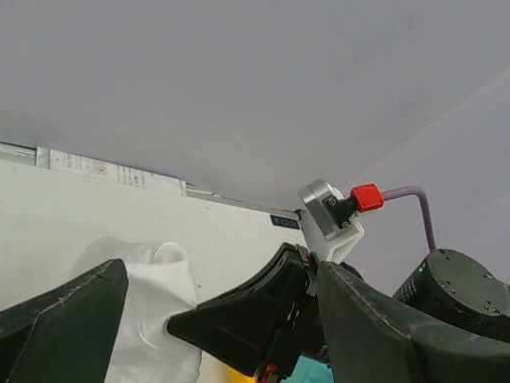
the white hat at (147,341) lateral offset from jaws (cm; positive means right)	-7
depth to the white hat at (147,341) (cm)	32
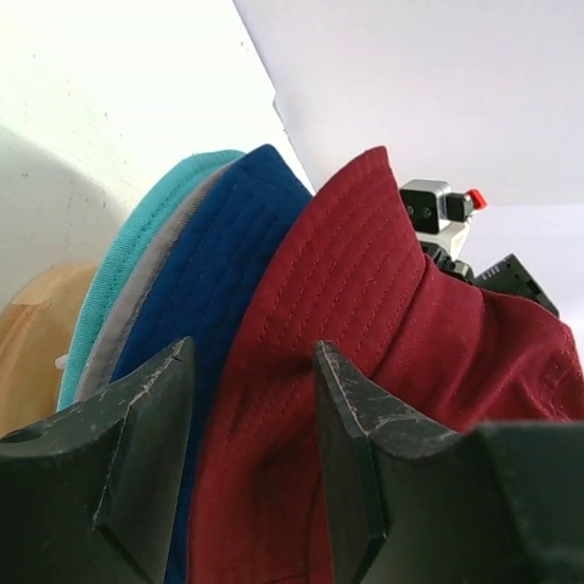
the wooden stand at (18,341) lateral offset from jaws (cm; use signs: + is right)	-13
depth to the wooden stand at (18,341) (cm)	25
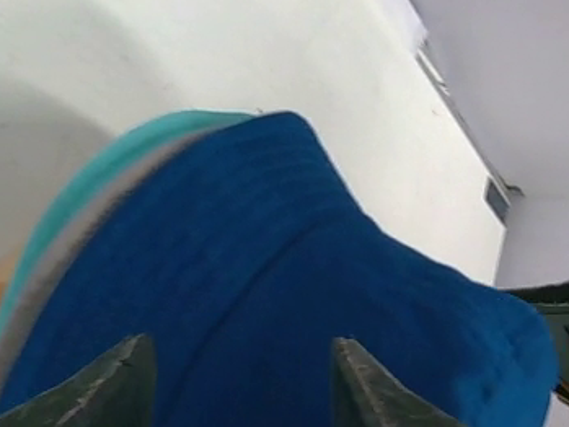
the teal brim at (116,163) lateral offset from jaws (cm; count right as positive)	-4
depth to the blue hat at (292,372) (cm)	20
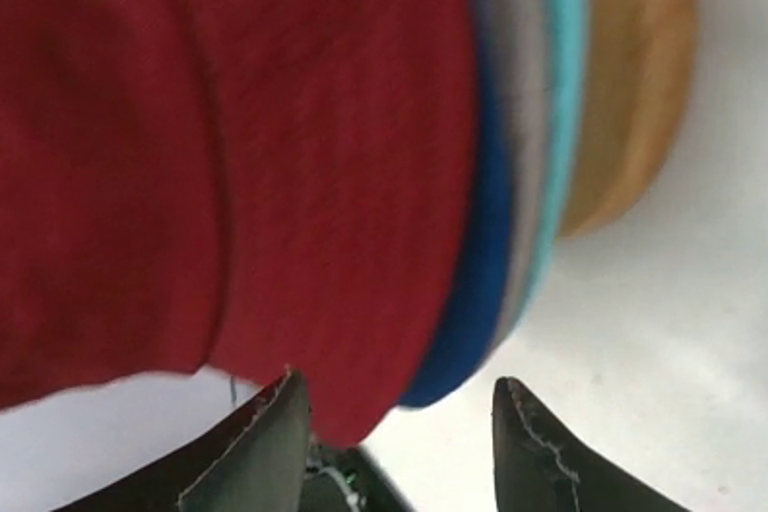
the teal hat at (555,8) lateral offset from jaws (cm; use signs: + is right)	3
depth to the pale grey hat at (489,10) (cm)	16
